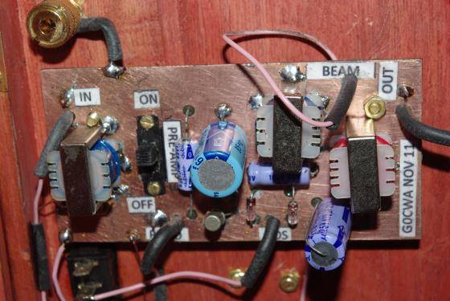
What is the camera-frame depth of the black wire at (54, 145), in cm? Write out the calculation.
Edge pixels: (71, 110), (36, 176)
True size across the line of sight: about 2.1 cm
Size in pixels = sqrt((71 - 36)^2 + (176 - 110)^2) = 75 px
Focal length: about 1020 px
Depth = focal length * true size / size in pixels = 1020 * 2.1 / 75 = 28.6 cm
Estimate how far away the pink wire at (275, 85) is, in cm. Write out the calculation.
Edge pixels: (222, 36), (330, 126)
True size across the line of sight: about 3.8 cm
Size in pixels = sqrt((330 - 222)^2 + (126 - 36)^2) = 141 px
Depth = focal length * true size / size in pixels = 1020 * 3.8 / 141 = 27.5 cm
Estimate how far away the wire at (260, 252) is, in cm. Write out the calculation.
Edge pixels: (277, 218), (247, 288)
True size across the line of sight: about 2.2 cm
Size in pixels = sqrt((277 - 247)^2 + (288 - 218)^2) = 76 px
Depth = focal length * true size / size in pixels = 1020 * 2.2 / 76 = 29.5 cm
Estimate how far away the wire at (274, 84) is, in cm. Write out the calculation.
Edge pixels: (222, 36), (330, 127)
True size across the line of sight: about 3.8 cm
Size in pixels = sqrt((330 - 222)^2 + (127 - 36)^2) = 141 px
Depth = focal length * true size / size in pixels = 1020 * 3.8 / 141 = 27.5 cm
